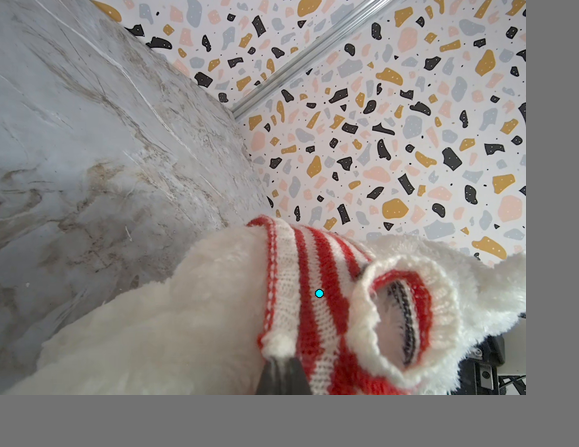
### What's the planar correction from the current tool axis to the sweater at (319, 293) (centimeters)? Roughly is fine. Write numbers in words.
Right: one centimetre and up: two centimetres

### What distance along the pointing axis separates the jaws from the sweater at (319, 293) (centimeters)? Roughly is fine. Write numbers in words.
Two centimetres

